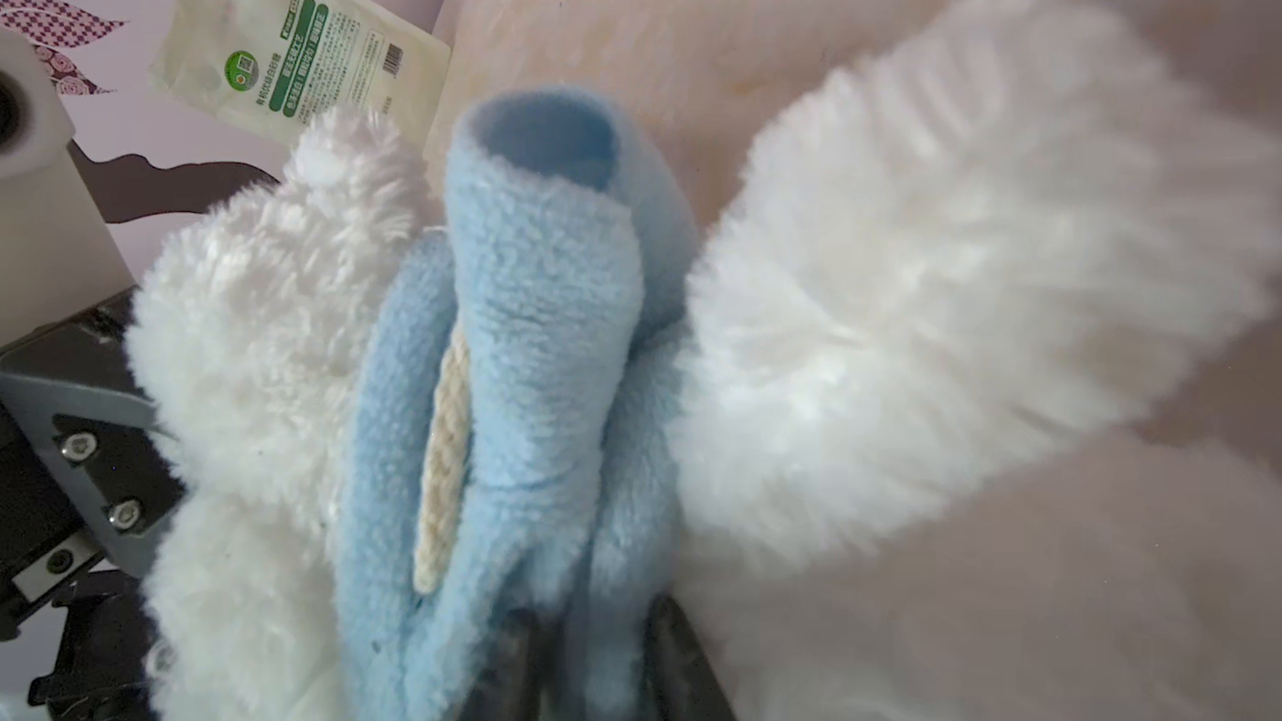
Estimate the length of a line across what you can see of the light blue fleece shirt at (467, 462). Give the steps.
True size ~ 4.6 cm
Endpoints: (353, 449), (674, 488)
Size in pixels = sqrt((674 - 353)**2 + (488 - 449)**2) = 323 px
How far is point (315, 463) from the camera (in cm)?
10.5
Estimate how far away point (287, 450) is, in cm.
10.7
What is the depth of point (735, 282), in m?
0.075
